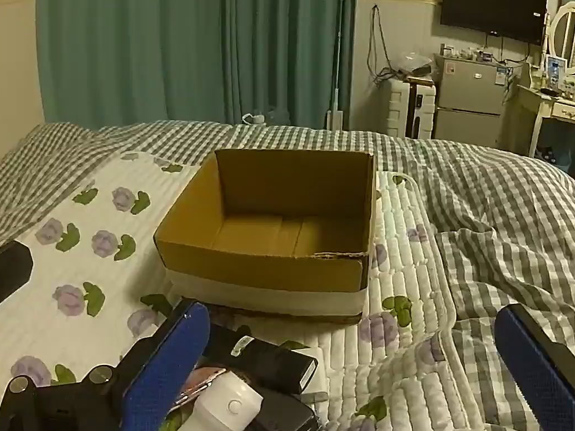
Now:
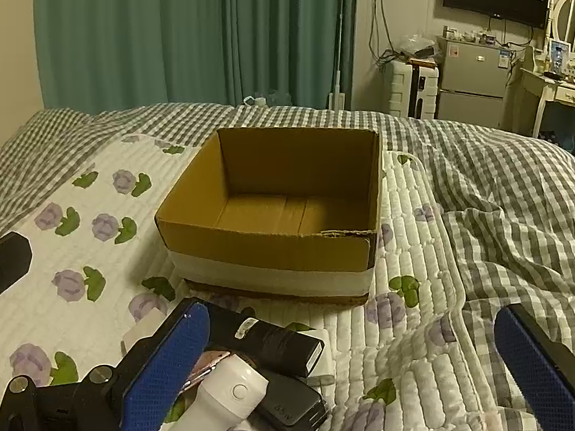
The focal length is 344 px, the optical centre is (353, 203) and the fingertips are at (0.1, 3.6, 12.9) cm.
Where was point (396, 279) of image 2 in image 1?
[389, 299]
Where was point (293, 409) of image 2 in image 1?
[287, 425]
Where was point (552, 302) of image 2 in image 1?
[541, 321]
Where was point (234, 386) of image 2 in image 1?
[229, 401]
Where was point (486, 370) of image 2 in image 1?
[474, 388]
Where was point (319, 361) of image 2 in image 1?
[313, 379]
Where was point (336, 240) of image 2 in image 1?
[329, 261]
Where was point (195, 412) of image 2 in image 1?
[191, 426]
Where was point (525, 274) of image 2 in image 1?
[516, 293]
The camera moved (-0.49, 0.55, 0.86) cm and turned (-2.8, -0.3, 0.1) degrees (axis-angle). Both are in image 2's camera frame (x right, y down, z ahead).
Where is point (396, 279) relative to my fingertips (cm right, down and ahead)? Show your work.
Same point in image 1: (389, 299)
Lens distortion: small
With the camera's turn undone = (389, 299) rotated by (2.8, 0.3, -0.1) degrees = (391, 281)
Disparity in x = 391 - 396 = -5 px, too small to triangulate
Depth by eye ≈ 37.4 cm
Right of the camera ≈ 4.8 cm
Down from the camera ≈ 8.5 cm
From the fingertips = (right, down, depth) - fingertips = (4.8, 8.5, 37.4) - (0.1, 3.6, 12.9) = (4.7, 4.9, 24.5) cm
Between the fingers? no
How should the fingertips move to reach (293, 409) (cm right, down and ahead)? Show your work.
Same point in image 1: (287, 425)
Lens distortion: too large to triangulate
Depth by eye ≈ 23.2 cm
Right of the camera ≈ -4.7 cm
Down from the camera ≈ 16.3 cm
From the fingertips = (right, down, depth) - fingertips = (-4.7, 16.3, 23.2) - (0.1, 3.6, 12.9) = (-4.8, 12.7, 10.3) cm
Between the fingers? no
